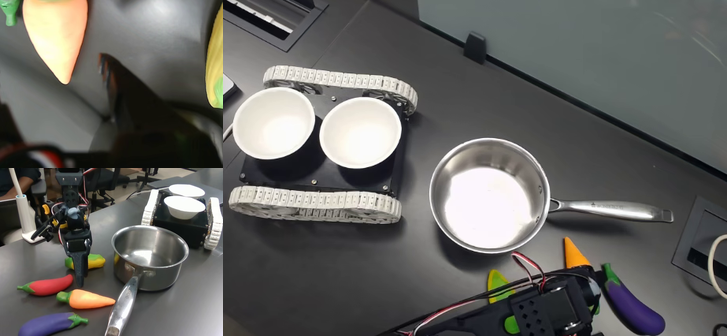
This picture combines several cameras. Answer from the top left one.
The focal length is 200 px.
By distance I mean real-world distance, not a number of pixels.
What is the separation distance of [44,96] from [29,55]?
7.0cm

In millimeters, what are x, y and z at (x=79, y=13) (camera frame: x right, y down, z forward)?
(-24, -54, 147)

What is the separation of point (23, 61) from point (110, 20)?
0.419 feet

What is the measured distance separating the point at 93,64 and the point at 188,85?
0.343ft

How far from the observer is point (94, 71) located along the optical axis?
22.1 centimetres

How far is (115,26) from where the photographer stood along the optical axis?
7.04 inches

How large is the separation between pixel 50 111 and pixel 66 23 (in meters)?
0.18

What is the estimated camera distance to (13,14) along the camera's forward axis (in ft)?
0.56

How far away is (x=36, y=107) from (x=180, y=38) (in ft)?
0.77

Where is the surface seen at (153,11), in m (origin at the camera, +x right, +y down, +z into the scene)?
(0.036, -0.060, 0.160)

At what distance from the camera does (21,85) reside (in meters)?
0.27

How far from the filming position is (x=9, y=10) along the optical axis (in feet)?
0.54

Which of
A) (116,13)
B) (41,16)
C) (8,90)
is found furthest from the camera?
(8,90)

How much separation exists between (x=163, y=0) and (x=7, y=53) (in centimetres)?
19.6

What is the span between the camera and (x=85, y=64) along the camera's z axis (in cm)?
21.8

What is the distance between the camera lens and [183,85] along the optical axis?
20.7cm

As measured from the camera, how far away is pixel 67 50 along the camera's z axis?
0.556 ft

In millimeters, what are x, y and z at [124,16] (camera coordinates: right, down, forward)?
(11, -58, 170)

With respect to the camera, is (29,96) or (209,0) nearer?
(209,0)

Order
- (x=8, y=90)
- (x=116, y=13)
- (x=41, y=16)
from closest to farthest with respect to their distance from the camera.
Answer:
(x=41, y=16) → (x=116, y=13) → (x=8, y=90)

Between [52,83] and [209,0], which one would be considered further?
[52,83]

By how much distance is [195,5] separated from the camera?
14.6 centimetres
